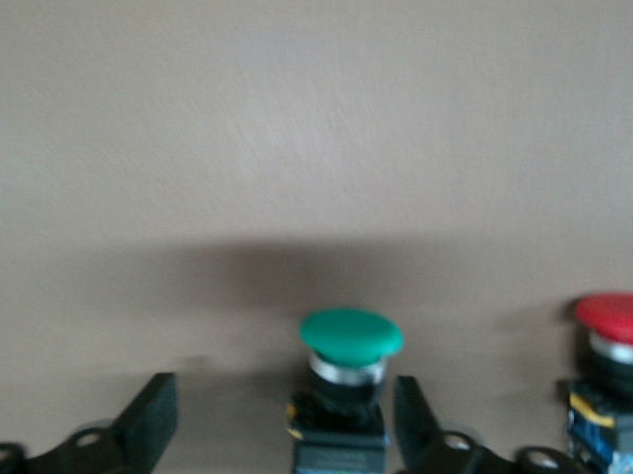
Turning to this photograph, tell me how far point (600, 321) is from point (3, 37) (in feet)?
0.838

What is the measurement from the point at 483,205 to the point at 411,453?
0.328 feet

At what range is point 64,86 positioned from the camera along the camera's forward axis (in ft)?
0.538

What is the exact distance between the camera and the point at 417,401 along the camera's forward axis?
130mm

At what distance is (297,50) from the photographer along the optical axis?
0.538ft

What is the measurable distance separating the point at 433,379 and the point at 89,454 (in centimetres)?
13.1

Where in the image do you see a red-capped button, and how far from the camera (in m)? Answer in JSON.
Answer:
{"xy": [620, 387], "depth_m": 0.156}

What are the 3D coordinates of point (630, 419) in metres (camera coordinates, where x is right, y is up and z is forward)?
(0.116, -0.068, 0.151)

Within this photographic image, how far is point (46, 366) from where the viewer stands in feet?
0.570

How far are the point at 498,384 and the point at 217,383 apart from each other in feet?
0.395

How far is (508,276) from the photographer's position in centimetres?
17.3

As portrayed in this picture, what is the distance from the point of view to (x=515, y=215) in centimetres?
17.1

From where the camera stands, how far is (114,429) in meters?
0.115

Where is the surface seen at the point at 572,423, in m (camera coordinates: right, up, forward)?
(0.107, -0.078, 0.172)

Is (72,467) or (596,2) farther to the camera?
(596,2)

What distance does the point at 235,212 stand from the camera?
169 millimetres

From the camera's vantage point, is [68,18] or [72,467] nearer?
[72,467]
